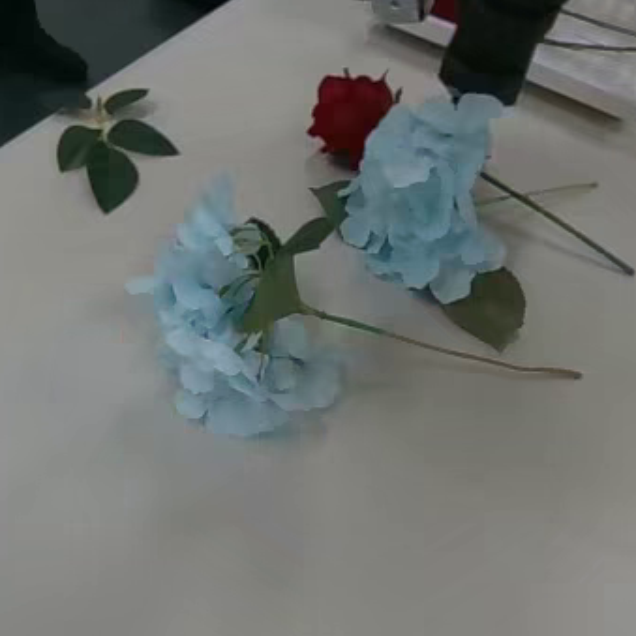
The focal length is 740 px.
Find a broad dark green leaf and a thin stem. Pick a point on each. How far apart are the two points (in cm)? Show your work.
Broad dark green leaf: pixel (496, 310), depth ~ 57.5 cm
Thin stem: pixel (505, 188), depth ~ 67.7 cm
Gap in the image plane ~ 12.8 cm
Depth gap = 67.7 - 57.5 = 10.2 cm
Total distance = sqrt(gap in the image plane**2 + depth gap**2) = sqrt(12.8**2 + 10.2**2) = 16.4 cm
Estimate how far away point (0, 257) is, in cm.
51.1
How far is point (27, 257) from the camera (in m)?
0.517
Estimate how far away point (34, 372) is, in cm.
46.1
